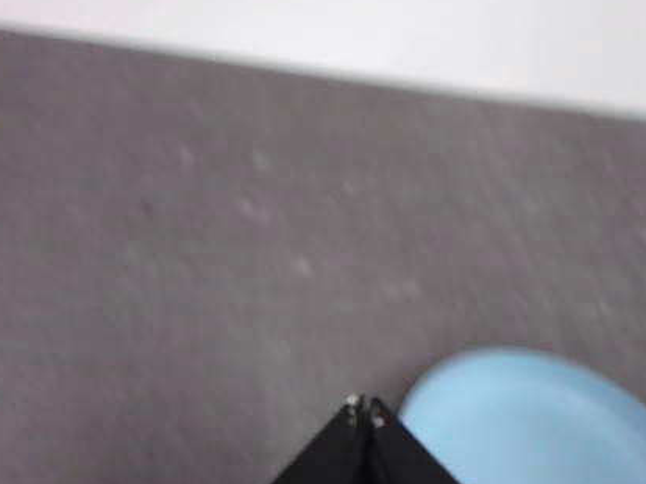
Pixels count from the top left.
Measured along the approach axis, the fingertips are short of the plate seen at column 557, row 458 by 27 centimeters.
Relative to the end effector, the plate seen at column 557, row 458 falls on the right.
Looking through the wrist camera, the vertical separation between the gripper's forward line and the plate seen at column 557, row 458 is 19 centimeters down.
